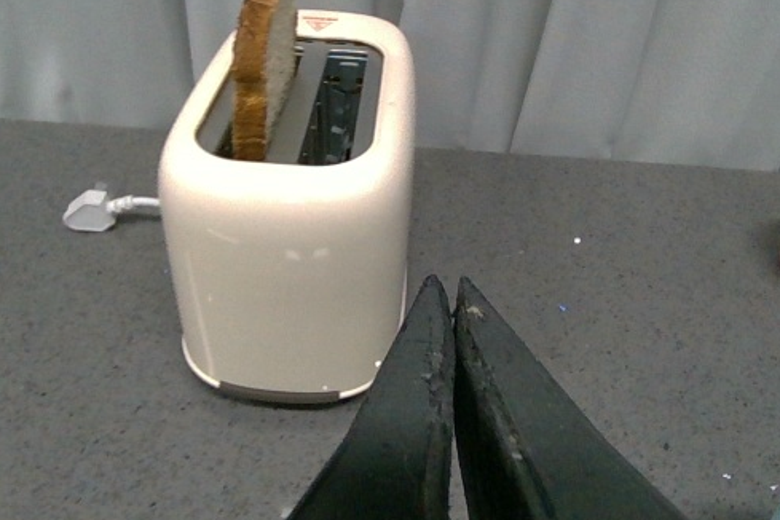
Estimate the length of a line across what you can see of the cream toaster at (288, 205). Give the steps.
True size ≈ 12.3 cm
Edges: (160, 198), (409, 212)
Size in the image = √((409 - 160)² + (212 - 198)²) = 249 px
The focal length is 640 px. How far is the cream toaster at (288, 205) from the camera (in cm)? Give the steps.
Distance from the camera = focal length × true size / size in the image = 640 × 12.3 / 249 = 31.6 cm
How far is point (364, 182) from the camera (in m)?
0.30
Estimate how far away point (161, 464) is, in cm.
34.8
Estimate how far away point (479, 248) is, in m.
0.51
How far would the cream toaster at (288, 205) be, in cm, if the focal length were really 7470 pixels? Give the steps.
Distance from the camera = focal length × true size / size in the image = 7470 × 12.3 / 249 = 369.0 cm
